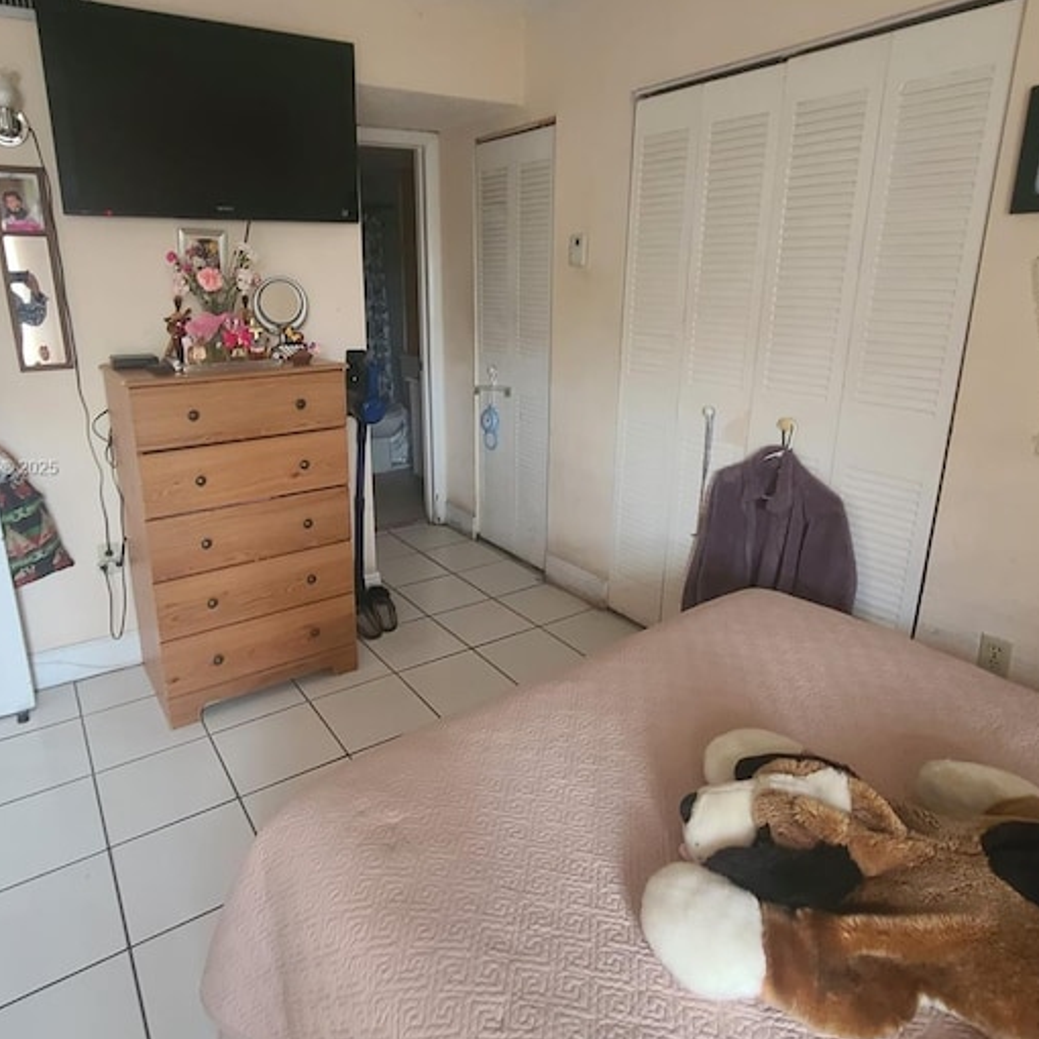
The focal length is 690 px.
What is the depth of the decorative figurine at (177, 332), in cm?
228.3
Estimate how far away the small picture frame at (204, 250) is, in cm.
244.9
